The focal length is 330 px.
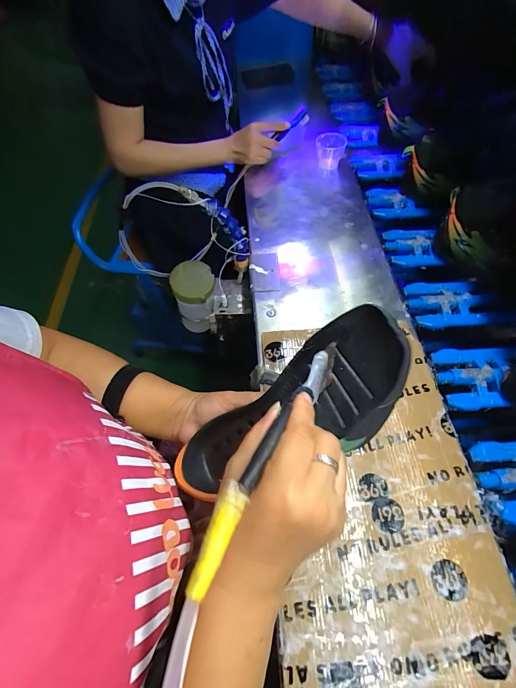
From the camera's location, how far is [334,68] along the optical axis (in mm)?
964

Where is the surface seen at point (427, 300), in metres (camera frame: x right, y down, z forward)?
(0.289, -0.074, 0.553)

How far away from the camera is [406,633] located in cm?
30.5

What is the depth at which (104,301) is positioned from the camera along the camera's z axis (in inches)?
58.68

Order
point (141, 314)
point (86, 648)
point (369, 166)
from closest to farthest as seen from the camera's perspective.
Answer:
1. point (86, 648)
2. point (369, 166)
3. point (141, 314)

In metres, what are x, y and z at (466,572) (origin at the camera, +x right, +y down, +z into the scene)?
(0.210, 0.230, 0.328)

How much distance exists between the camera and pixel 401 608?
0.315 meters

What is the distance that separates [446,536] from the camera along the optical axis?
343 mm

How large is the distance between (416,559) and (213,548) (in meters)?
0.281

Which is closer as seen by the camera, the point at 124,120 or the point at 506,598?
the point at 506,598

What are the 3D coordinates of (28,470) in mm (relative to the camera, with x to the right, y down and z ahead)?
(-126, 69, 178)

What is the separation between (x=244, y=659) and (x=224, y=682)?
0.015m

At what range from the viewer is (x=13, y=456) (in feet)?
0.576

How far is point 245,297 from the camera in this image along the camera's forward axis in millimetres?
601

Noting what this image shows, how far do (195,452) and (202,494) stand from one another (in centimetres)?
3.9

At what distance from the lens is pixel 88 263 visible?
4.703 feet

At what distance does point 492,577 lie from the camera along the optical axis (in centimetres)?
32.4

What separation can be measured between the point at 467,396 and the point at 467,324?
0.139m

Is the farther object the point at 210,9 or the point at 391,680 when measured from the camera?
the point at 210,9

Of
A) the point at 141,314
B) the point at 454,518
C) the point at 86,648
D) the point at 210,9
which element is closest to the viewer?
the point at 86,648

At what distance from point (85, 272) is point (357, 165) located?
4.008 ft

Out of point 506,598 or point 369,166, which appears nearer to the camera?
point 506,598

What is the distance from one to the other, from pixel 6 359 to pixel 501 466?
537 mm
